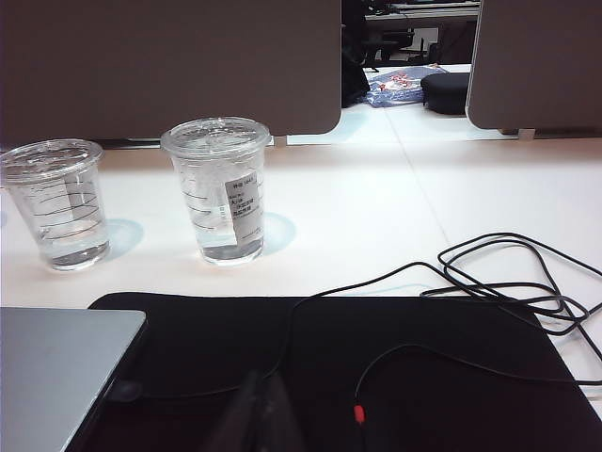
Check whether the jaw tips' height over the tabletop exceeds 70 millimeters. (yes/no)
Yes.
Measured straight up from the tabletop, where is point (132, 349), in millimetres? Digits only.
21
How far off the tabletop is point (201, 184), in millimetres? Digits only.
89
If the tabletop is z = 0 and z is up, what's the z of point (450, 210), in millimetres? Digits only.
0
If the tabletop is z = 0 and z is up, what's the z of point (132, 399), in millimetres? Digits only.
20
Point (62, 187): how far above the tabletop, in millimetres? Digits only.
89
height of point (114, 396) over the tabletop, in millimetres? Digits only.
20
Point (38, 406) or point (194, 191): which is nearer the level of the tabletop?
point (38, 406)
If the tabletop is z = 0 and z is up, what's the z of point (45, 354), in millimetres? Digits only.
26
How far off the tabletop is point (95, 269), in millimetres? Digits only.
0
